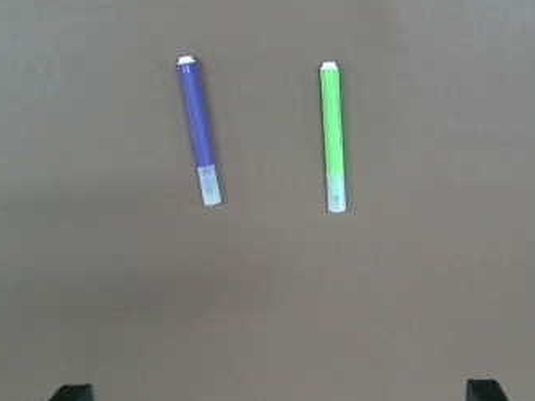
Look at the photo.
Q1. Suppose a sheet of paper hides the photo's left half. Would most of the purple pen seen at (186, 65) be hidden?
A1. yes

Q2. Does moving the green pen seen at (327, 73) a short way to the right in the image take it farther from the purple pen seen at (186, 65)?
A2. yes

